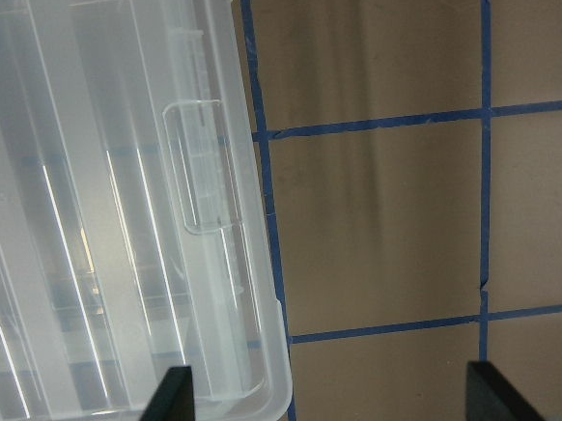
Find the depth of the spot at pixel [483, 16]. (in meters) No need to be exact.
0.45 meters from the camera.
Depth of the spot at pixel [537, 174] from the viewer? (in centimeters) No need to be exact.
49 centimeters from the camera.
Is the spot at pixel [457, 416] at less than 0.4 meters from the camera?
no
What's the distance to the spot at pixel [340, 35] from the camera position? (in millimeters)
The camera is 449 millimeters from the spot at pixel [340, 35].
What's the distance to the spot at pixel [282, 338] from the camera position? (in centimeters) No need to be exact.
33 centimeters.
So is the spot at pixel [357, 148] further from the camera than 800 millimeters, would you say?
no
